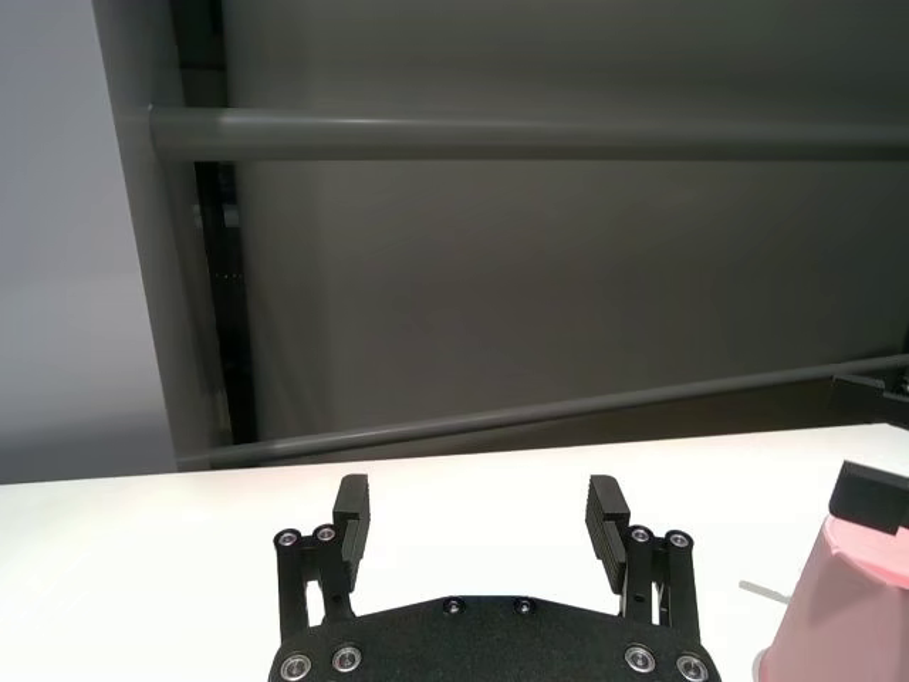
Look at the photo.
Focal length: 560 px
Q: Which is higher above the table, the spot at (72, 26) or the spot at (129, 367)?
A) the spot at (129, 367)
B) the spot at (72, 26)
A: B
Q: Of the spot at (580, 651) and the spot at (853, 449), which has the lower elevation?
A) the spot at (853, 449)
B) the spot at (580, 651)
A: A
